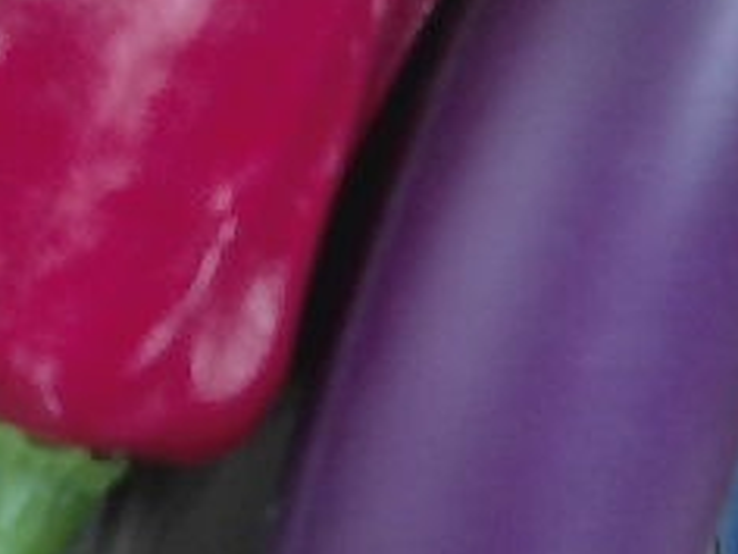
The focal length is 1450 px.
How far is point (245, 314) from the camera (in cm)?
12.0
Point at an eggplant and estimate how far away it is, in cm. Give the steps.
Pixel: (689, 4)
Edges: (333, 357), (724, 489)
Size in pixels = √((724 − 333)² + (489 − 357)²) = 413 px
Actual size ≈ 3.4 cm
Depth = focal length × actual size ÷ size in pixels = 1450 × 3.4 ÷ 413 = 11.9 cm
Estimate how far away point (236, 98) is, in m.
0.120
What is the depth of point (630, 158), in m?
0.116
